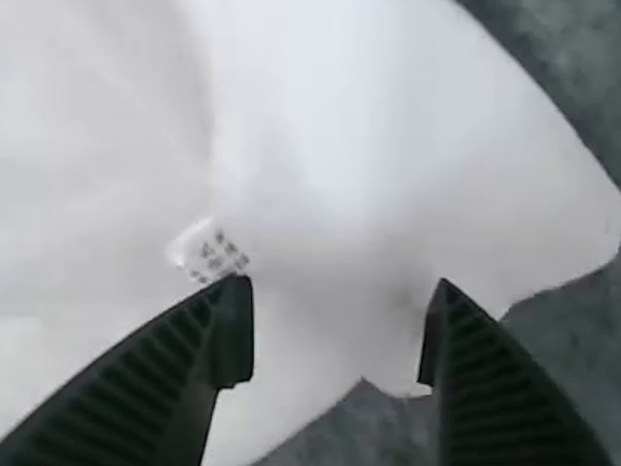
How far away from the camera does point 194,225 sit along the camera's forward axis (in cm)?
12.9

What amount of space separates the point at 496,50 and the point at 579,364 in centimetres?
7.4

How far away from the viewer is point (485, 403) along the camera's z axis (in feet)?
0.32

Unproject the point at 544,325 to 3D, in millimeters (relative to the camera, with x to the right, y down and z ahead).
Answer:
(50, 20, 152)

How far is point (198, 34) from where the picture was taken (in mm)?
116

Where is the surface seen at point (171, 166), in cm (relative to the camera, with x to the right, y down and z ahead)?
(-2.5, -1.2, 12.6)

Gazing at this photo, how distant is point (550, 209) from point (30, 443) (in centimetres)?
9.8

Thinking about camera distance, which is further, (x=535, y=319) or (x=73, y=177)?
(x=535, y=319)

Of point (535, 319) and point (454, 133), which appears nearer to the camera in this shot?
point (454, 133)

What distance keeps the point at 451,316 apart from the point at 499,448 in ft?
0.10

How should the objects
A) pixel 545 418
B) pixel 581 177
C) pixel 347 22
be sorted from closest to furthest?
pixel 545 418 < pixel 347 22 < pixel 581 177

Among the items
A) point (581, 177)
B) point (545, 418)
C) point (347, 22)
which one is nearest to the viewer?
point (545, 418)

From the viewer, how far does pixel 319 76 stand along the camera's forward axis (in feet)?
0.39

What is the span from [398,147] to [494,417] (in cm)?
5.0

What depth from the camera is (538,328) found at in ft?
0.50

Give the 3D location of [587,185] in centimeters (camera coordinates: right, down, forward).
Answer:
(5.4, -0.9, 13.8)

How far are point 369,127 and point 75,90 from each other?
0.05 meters

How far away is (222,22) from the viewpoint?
0.12 metres

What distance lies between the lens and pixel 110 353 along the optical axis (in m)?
0.11

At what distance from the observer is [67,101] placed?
12.5 cm

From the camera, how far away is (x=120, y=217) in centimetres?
13.0

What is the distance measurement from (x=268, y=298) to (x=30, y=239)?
47 millimetres

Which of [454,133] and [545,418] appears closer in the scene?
[545,418]
